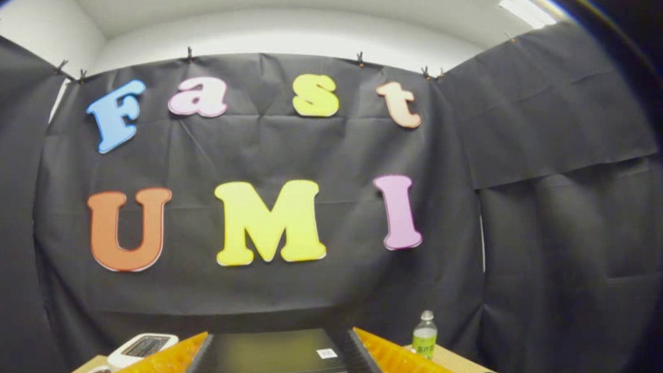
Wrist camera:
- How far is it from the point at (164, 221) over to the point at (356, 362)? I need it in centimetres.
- 82.5 cm.
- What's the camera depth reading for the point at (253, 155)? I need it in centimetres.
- 93.7 cm.
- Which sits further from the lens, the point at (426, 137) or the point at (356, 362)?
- The point at (426, 137).
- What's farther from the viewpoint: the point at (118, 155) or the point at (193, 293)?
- The point at (118, 155).
